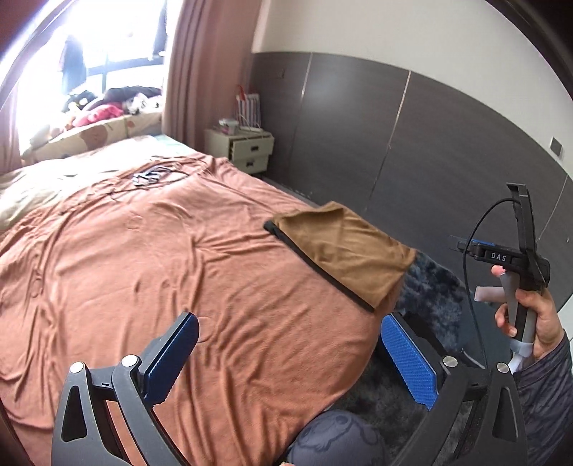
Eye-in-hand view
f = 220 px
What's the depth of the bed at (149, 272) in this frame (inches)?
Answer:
approx. 17in
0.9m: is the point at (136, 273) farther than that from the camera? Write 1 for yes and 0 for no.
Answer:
0
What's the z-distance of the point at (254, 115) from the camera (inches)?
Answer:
approx. 63in
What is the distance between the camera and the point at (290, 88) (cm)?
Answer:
approx. 139cm
